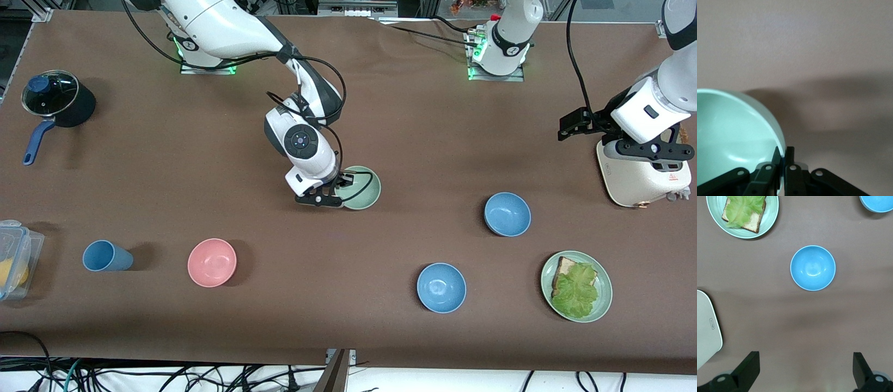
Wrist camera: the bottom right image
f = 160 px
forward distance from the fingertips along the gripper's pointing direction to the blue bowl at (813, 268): 351 mm
